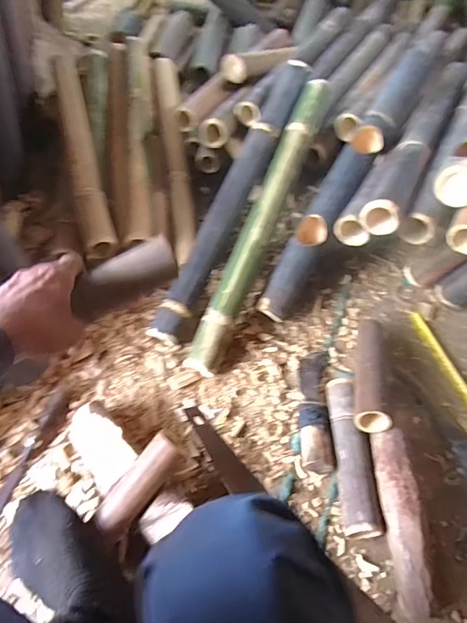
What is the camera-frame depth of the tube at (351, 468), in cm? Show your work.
Opposite edges: (336, 378), (365, 539)
True size parallel to the image plane ~ 26.8 cm
Size in pixels = sqrt((365 - 336)**2 + (539 - 378)**2) = 164 px
Focal length ~ 420 px
Distance = focal length * true size / size in pixels = 420 * 26.8 / 164 = 68.6 cm
